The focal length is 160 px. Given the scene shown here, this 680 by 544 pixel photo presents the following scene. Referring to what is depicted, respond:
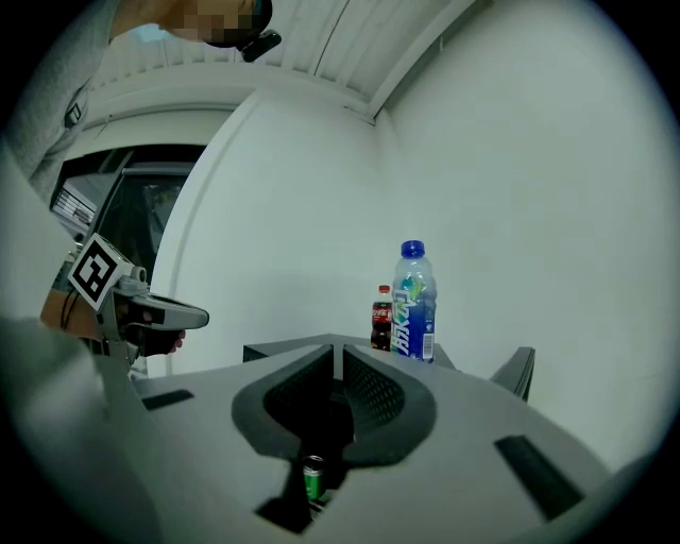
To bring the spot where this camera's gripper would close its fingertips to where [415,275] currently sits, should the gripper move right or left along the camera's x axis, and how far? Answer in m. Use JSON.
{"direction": "right", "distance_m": 0.119}

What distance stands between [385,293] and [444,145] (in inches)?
29.72

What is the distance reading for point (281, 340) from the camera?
21.95 inches

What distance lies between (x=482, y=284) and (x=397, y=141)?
102.3 centimetres

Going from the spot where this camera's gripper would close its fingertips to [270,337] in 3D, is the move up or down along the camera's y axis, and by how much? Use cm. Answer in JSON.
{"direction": "down", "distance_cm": 20.2}

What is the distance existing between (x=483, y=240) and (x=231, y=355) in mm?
956

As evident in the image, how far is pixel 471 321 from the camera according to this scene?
0.422 meters

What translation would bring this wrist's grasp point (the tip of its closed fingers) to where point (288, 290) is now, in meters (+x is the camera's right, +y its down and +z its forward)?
(-0.194, 0.031, 0.501)

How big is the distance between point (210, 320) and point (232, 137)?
917mm

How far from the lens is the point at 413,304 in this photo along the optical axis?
0.211m

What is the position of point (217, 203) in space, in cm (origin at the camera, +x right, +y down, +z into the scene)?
(-52.0, -27.9, 55.5)

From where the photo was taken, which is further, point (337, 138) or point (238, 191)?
point (337, 138)

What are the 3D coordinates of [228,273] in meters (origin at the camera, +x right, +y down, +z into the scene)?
(-0.414, 0.017, 0.531)

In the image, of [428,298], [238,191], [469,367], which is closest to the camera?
[428,298]

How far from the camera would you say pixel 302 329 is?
0.599 metres

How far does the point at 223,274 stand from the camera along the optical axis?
52.2 centimetres

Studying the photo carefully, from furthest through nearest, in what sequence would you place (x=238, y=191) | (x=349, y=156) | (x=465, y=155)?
(x=349, y=156), (x=238, y=191), (x=465, y=155)

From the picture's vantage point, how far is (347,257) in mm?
738

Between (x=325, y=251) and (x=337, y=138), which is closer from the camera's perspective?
(x=325, y=251)

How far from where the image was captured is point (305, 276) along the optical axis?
2.118 feet

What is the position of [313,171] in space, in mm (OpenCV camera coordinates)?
(-136, -518, 768)

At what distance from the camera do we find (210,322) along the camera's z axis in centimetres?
46.9

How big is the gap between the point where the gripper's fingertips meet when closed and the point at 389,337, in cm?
30.6

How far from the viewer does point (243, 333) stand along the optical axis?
1.674 ft

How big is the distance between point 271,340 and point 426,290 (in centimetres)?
55.7

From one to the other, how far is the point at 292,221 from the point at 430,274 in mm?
604
